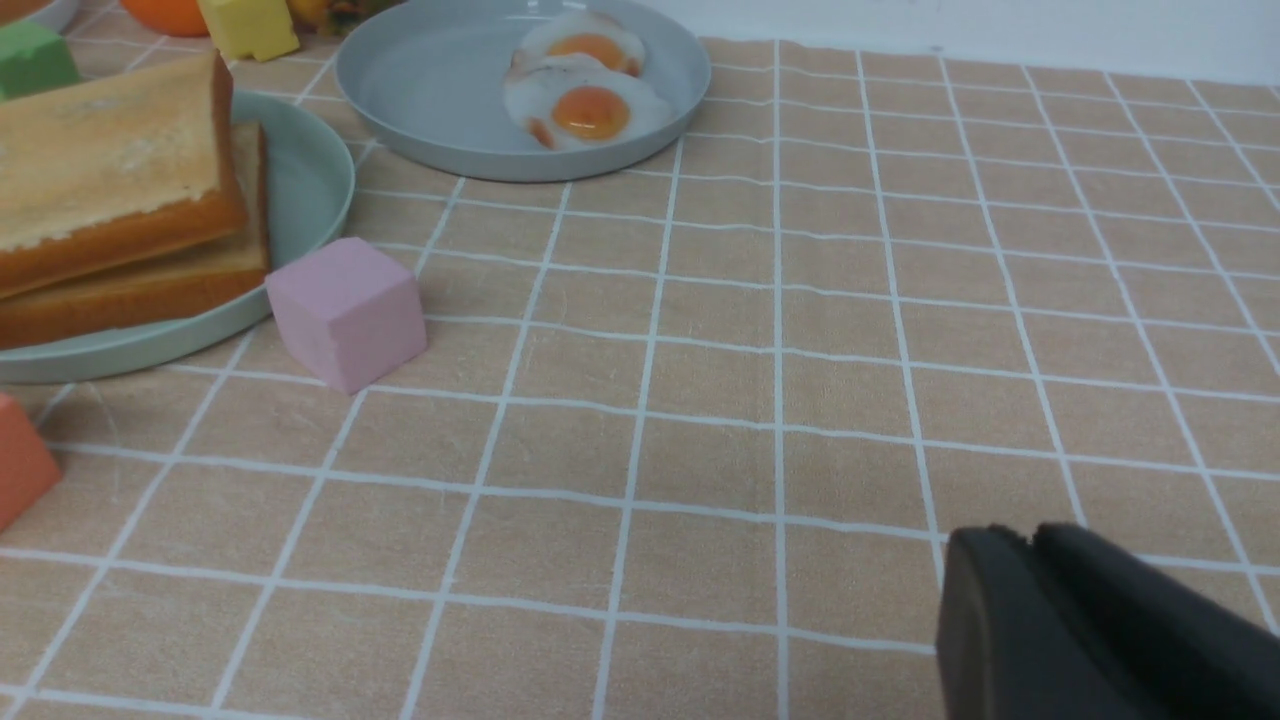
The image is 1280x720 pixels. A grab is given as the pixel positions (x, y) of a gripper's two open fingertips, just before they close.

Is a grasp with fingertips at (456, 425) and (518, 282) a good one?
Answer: No

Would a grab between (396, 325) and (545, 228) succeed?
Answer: No

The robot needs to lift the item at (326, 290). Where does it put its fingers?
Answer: [[267, 403], [427, 276]]

